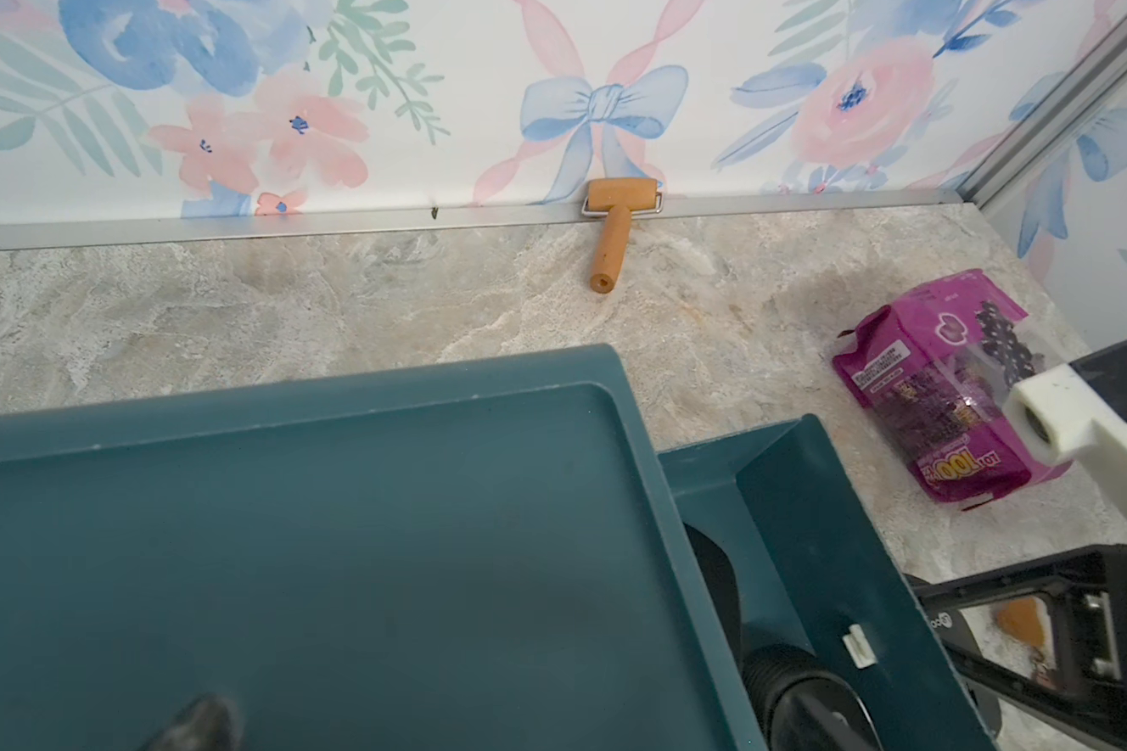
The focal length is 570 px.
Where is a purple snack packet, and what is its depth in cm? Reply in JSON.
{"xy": [936, 355], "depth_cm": 40.7}
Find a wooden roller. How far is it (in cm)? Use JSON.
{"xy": [619, 197], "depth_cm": 49.7}
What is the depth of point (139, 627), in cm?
10.2
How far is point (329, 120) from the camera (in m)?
0.414
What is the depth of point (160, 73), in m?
0.359
